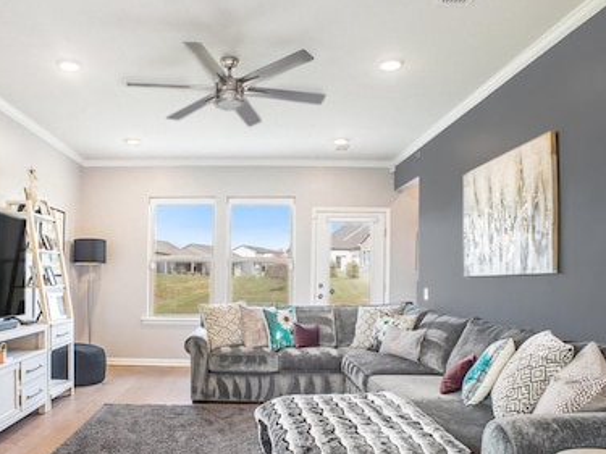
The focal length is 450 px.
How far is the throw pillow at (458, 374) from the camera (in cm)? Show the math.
Edges: (467, 355), (446, 395)
Real size ≈ 27.7 cm
Size in pixels = √((467 - 446)² + (395 - 355)²) = 45 px
Distance from the camera = focal length × real size / size in pixels = 450 × 27.7 / 45 = 277.0 cm
